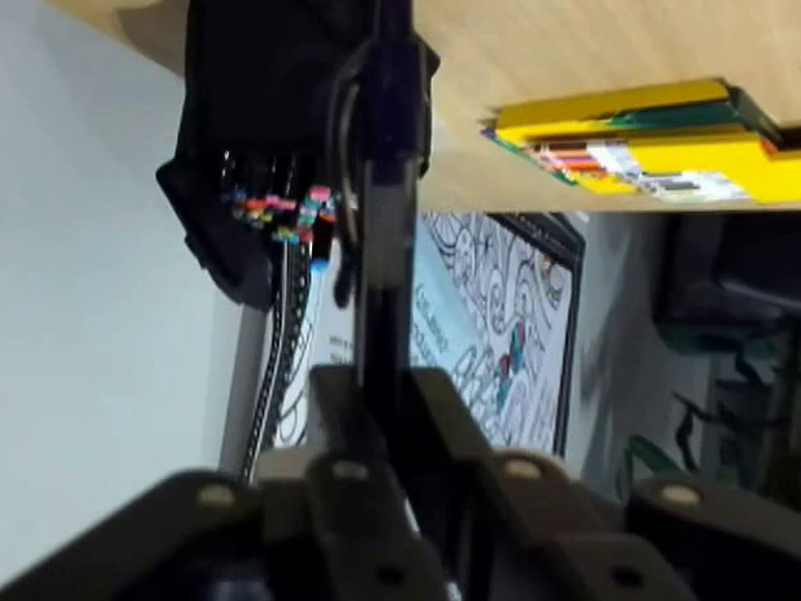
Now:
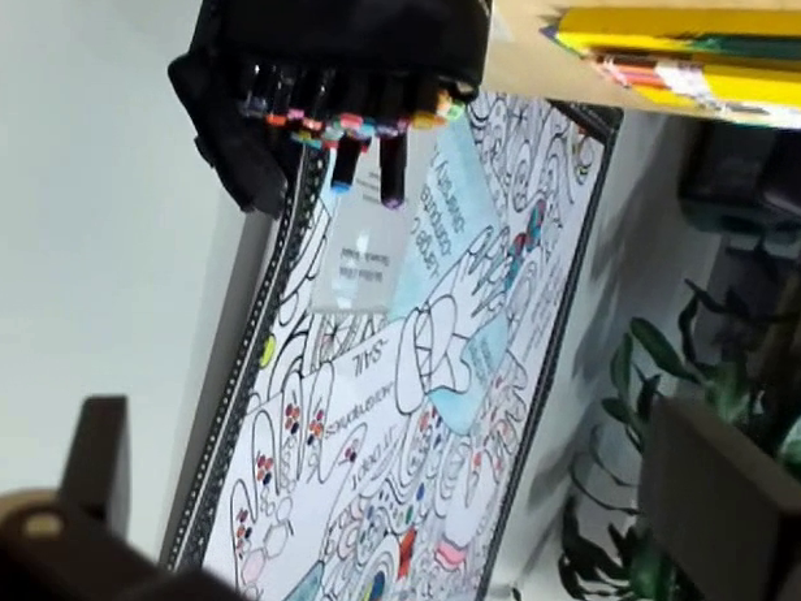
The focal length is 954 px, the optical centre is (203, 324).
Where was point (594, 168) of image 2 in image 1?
[566, 293]
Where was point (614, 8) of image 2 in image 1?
[540, 101]
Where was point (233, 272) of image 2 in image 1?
[232, 388]
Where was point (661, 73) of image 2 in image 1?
[592, 153]
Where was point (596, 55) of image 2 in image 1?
[533, 145]
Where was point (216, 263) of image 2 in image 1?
[215, 384]
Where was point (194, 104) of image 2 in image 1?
[181, 203]
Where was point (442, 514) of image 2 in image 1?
out of view
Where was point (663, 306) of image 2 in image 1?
[659, 425]
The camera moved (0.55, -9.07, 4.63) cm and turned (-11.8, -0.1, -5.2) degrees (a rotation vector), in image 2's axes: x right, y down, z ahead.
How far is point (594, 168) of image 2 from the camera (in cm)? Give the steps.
Match in image 1: (566, 293)
Lens distortion: small
Without the rotation = (566, 293) rotated by (11.8, 0.1, 5.2) degrees = (587, 127)
Disparity in y = 127 - 168 = -41 px
Pixels from centre = 127 - 324 = -197 px
Depth = (focal length × move down - pixels from centre × move ahead) / disparity = (954 × (-9.07) - (-197) × 4.63) / (-41) = (-8652.78 - (-912.11)) / (-41) = -7740.67 / (-41) = 188.8 cm
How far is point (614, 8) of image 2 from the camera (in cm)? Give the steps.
Match in image 1: (540, 101)
Lens distortion: small
Without the rotation = (540, 101) rotated by (11.8, 0.1, 5.2) degrees = (595, -85)
Disparity in y = -85 - 8 = -93 px
Pixels from centre = -85 - 324 = -409 px
Depth = (focal length × move down - pixels from centre × move ahead) / disparity = (954 × (-9.07) - (-409) × 4.63) / (-93) = (-8652.78 - (-1893.67)) / (-93) = -6759.11 / (-93) = 72.7 cm
